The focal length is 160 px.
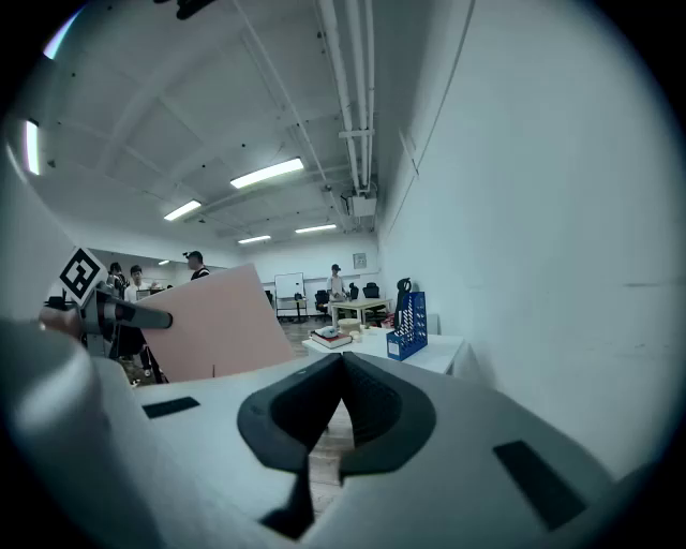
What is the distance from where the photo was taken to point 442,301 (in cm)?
119.6

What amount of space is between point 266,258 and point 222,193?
305.1 centimetres

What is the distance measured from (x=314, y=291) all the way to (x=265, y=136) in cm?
483.0

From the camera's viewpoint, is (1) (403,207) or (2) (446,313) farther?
(1) (403,207)

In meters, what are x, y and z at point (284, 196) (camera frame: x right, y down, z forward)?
(-1.493, -1.999, 3.970)

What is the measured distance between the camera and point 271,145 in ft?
7.868

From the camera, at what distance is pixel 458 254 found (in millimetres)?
910

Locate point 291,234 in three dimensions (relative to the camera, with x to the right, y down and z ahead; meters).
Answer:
(-1.839, -1.388, 5.783)

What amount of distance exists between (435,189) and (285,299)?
5906 millimetres

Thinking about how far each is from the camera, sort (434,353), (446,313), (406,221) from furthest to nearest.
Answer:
1. (406,221)
2. (446,313)
3. (434,353)

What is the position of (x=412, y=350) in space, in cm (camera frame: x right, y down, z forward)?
(37.2, 40.9, 75.6)

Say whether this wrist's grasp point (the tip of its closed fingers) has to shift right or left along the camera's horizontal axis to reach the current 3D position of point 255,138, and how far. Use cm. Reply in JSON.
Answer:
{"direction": "left", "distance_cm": 148.5}

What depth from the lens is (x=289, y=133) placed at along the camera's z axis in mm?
2201

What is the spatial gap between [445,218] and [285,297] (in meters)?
5.859

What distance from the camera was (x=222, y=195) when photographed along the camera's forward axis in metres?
3.530

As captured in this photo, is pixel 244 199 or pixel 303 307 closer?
pixel 244 199

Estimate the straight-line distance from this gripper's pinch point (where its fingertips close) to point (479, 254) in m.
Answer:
0.953

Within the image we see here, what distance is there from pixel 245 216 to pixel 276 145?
3.017 m

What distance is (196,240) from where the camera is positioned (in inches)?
179.21

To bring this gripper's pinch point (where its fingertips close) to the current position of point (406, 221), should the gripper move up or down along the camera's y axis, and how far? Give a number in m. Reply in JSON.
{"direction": "up", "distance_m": 0.718}

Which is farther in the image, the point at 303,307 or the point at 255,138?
the point at 303,307

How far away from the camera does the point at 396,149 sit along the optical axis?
6.193 feet

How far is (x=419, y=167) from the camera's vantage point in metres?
1.260

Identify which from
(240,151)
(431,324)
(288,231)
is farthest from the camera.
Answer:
(288,231)

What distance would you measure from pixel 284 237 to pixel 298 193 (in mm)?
2236

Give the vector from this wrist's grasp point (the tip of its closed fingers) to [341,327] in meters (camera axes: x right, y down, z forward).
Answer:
(0.013, 0.405, 1.177)

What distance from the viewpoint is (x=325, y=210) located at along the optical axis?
4879mm
